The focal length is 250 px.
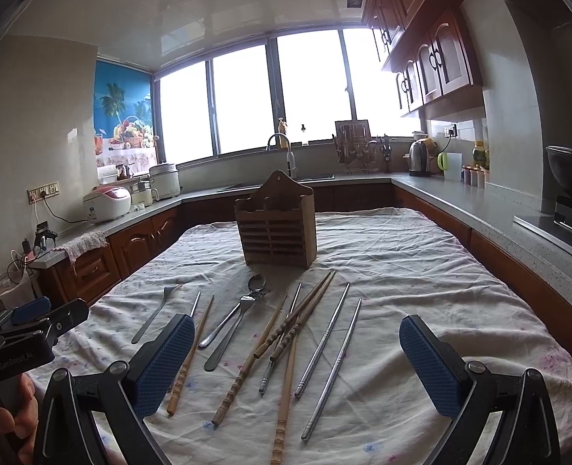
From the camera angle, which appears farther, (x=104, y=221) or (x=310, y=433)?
(x=104, y=221)

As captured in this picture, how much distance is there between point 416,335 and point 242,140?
240.1cm

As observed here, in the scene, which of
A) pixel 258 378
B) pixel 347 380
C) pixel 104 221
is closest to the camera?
pixel 347 380

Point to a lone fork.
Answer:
(149, 320)

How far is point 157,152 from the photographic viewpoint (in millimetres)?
2325

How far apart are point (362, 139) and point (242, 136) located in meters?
1.152

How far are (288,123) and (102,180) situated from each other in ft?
5.483

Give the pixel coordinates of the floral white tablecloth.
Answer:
[429, 273]

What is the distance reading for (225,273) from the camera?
49.2cm

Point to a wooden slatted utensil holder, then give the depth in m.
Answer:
(277, 230), 0.470 m

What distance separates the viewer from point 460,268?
35.5 centimetres

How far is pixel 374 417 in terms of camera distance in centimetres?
15.4

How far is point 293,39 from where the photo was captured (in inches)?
72.48

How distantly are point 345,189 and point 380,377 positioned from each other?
4.387ft

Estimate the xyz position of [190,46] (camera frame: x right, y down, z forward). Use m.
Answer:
(-0.979, -1.887, 1.806)

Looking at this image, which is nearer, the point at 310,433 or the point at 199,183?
the point at 310,433

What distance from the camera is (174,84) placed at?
2139 millimetres

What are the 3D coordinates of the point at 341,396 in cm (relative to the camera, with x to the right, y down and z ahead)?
(5.0, 15.1, 18.5)

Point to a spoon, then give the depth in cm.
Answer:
(221, 326), 32.0 cm

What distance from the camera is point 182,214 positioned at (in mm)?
1685

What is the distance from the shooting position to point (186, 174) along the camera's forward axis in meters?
2.261
